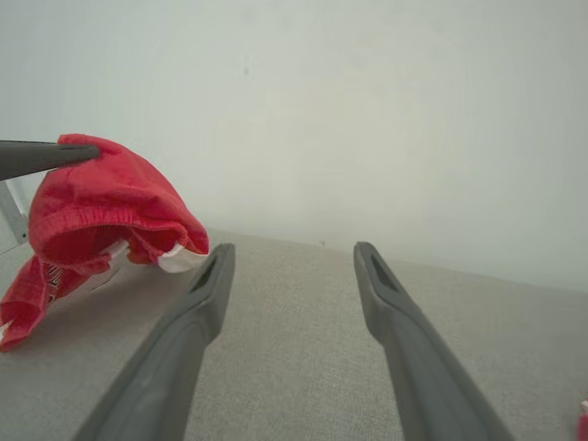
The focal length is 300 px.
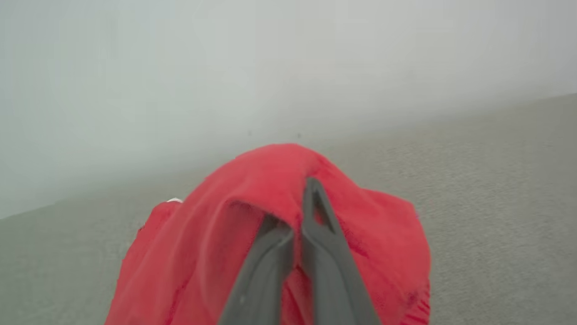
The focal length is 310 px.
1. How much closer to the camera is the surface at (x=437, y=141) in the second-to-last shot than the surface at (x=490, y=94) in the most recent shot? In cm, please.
12.9
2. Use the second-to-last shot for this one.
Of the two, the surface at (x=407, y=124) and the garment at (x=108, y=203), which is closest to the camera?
garment at (x=108, y=203)
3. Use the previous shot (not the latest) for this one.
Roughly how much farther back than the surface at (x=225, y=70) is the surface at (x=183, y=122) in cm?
8.3
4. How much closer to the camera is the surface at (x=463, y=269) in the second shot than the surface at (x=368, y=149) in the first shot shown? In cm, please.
26.5
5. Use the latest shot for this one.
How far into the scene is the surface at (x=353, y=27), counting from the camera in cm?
43.7
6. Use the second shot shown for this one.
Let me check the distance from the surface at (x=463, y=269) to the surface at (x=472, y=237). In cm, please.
3.6
